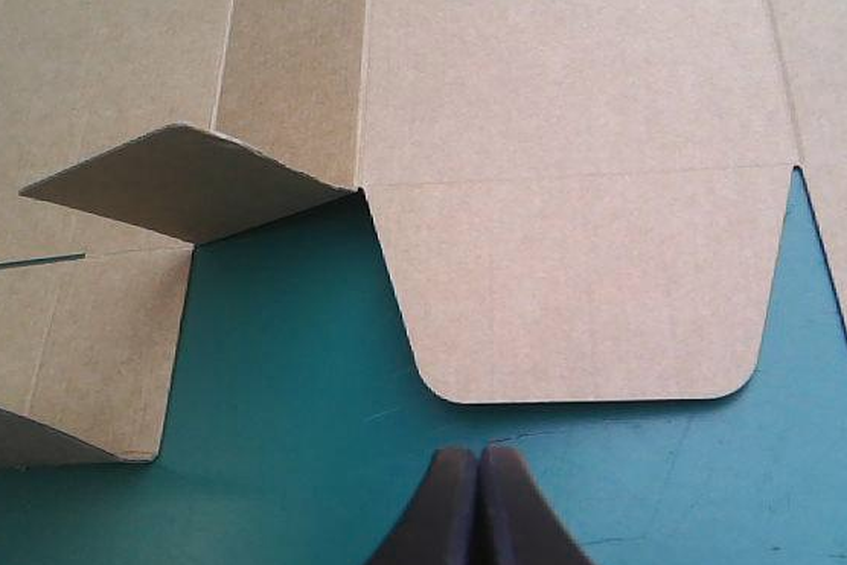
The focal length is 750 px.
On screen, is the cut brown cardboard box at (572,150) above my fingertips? Yes.
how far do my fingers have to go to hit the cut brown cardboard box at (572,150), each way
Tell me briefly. Shift 0.044 meters right, 0.019 meters up and 0.232 meters forward.
